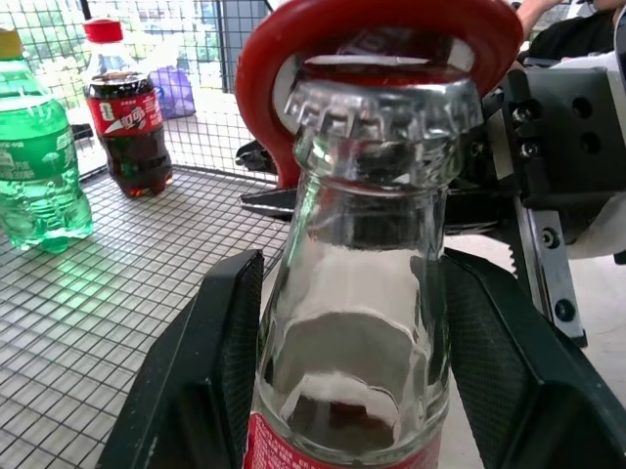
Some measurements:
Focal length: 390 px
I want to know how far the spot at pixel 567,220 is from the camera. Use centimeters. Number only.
11.6

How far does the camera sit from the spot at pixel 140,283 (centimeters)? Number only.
27.5

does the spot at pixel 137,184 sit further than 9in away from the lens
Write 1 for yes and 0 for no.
1

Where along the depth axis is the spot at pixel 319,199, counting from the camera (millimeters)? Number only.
76

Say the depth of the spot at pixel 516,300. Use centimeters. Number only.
7.3

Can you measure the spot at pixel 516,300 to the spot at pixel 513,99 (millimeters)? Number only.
61

